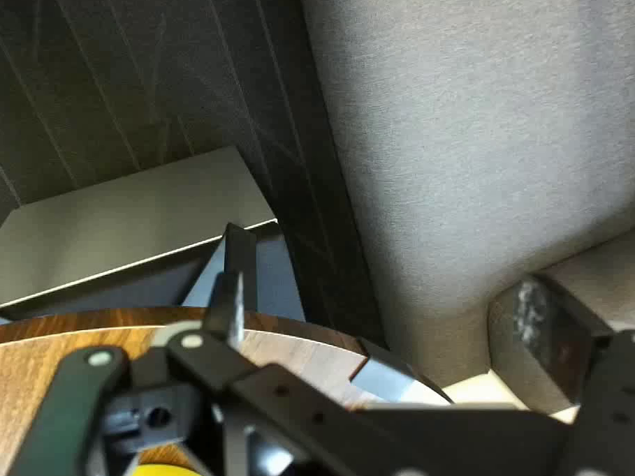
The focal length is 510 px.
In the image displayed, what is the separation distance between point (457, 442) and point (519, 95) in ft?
3.434

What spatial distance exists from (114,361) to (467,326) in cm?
124.3

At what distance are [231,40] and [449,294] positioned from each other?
76.8cm

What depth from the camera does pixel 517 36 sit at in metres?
0.961

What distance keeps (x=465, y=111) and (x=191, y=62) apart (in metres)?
0.610

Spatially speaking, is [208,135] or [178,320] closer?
[178,320]

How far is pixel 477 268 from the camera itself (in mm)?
1194

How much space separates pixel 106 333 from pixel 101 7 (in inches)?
38.42

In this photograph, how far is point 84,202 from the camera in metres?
1.083

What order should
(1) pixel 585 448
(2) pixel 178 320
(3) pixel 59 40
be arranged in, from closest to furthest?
(1) pixel 585 448 → (2) pixel 178 320 → (3) pixel 59 40

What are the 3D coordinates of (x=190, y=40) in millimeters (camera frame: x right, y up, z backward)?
(-285, 444, -1129)

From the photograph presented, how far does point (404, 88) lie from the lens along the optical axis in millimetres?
951

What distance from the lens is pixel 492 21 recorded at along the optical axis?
0.934 metres

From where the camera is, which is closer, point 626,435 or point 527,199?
point 626,435

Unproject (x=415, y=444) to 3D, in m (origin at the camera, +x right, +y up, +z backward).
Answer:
(0.017, -0.035, -0.089)

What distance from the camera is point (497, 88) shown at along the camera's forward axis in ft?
3.279

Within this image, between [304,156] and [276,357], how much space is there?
1.003 metres

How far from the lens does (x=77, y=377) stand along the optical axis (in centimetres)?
9.8

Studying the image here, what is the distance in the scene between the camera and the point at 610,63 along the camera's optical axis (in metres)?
1.044

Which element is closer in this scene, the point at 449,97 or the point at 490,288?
the point at 449,97

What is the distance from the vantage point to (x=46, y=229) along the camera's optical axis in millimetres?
979

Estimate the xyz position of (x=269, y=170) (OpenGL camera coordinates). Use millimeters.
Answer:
(-124, 174, -1315)

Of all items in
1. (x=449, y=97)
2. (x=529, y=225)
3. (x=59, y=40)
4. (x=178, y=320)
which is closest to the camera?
(x=178, y=320)
